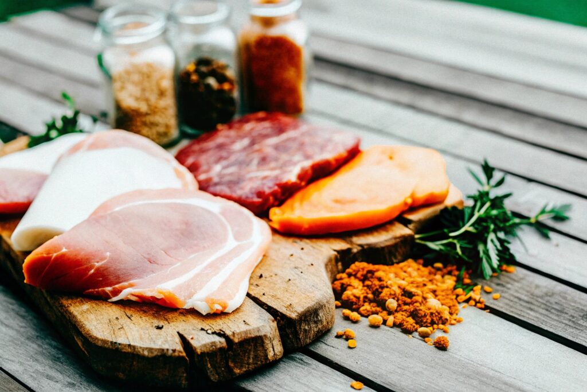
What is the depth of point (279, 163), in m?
0.991
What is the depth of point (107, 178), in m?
0.946
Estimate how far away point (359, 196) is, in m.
0.957
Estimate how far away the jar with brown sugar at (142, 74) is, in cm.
103.3
